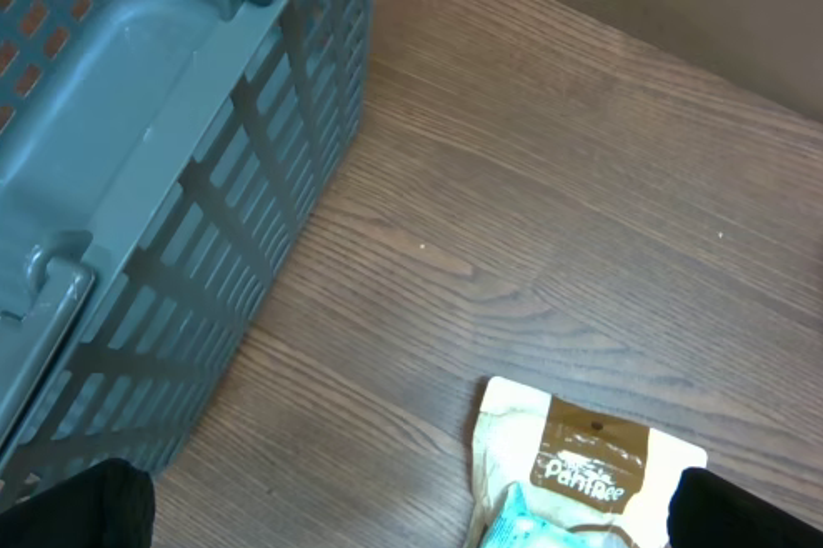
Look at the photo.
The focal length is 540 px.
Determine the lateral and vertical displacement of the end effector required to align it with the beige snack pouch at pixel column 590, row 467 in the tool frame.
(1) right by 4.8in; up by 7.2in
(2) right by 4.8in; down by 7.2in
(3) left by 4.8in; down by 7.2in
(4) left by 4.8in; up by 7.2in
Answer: 2
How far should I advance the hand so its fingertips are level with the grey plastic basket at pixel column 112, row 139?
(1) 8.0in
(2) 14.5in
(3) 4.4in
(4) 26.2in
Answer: 2
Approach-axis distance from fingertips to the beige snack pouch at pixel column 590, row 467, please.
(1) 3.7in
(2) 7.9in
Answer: 2
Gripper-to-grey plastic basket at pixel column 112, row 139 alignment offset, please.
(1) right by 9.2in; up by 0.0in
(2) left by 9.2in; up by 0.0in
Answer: 2
